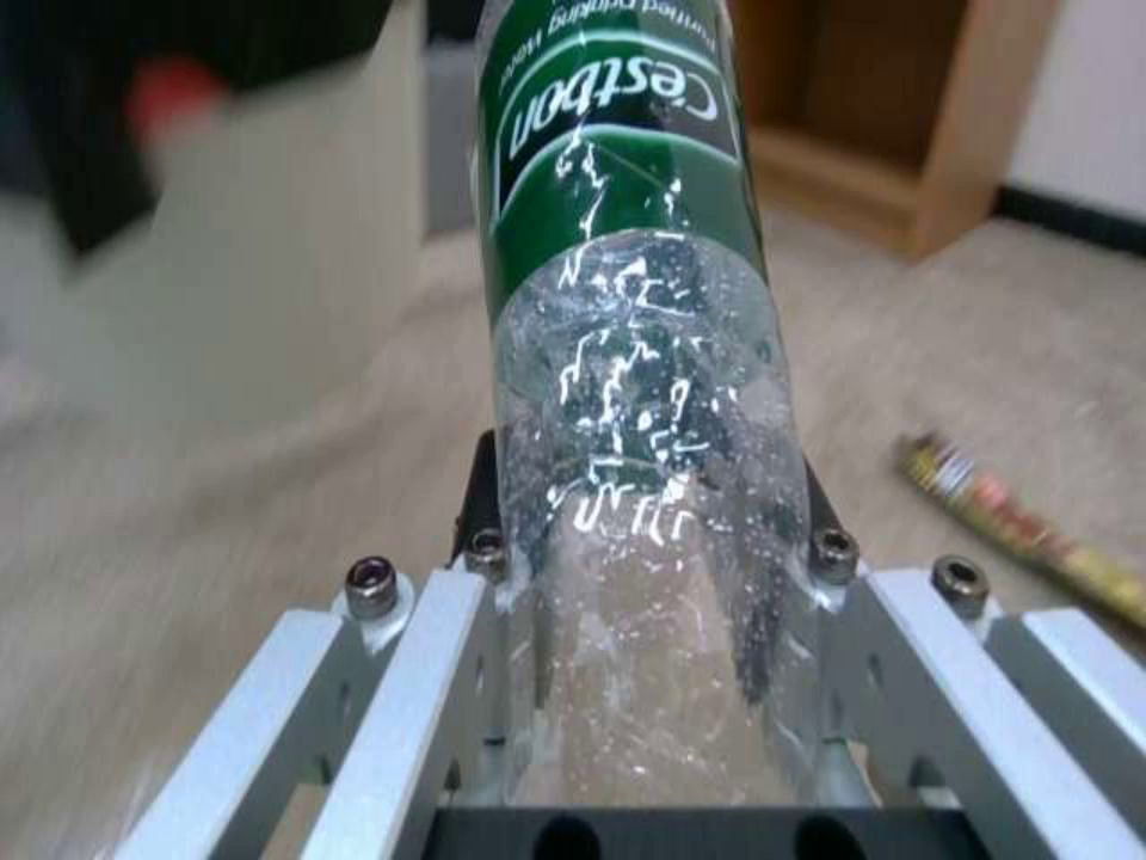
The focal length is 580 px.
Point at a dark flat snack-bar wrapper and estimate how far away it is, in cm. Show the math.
Location: (1016, 527)
Opposite edges: (1009, 557), (1038, 515)
Size in pixels = √((1038 − 1009)² + (557 − 515)²) = 51 px
Real size ≈ 4.0 cm
Distance from the camera = focal length × real size / size in pixels = 580 × 4.0 / 51 = 45.5 cm
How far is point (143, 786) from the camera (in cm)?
30.8
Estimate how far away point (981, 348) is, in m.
0.684
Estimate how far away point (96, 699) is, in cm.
34.2
